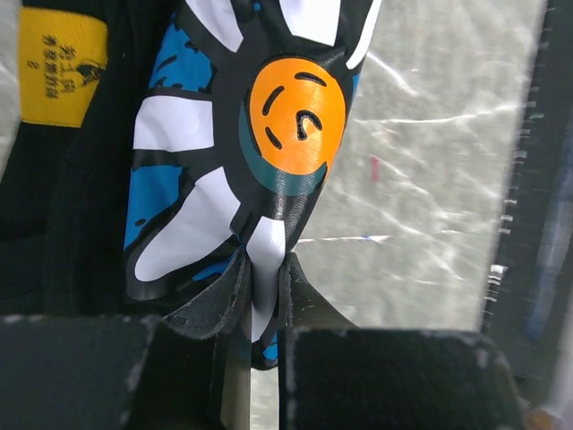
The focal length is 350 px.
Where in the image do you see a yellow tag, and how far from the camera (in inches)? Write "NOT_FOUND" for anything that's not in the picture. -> 63,67, 6.0 inches
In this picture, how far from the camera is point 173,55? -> 5.2 inches
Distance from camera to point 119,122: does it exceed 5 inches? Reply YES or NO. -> YES
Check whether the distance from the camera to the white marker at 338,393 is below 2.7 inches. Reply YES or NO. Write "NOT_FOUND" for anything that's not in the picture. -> NOT_FOUND
